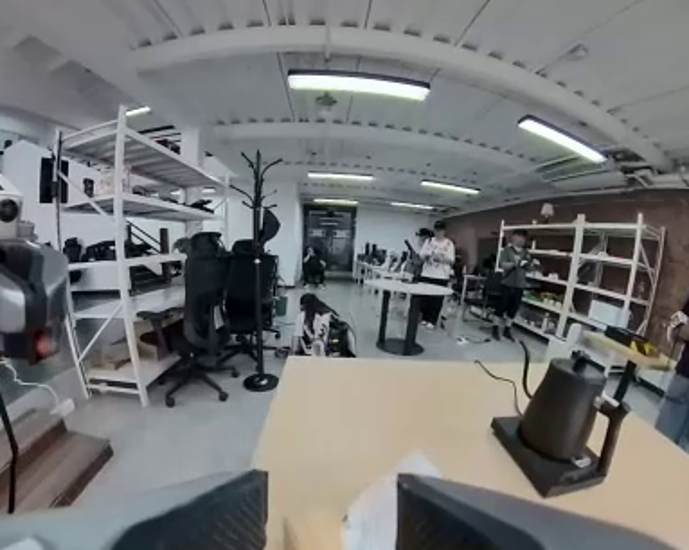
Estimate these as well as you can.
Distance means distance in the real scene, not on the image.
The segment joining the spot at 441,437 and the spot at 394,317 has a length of 4.11 m.
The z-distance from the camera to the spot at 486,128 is 3.42 m.
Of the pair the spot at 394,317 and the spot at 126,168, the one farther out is the spot at 394,317.
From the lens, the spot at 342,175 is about 5.07 m away.
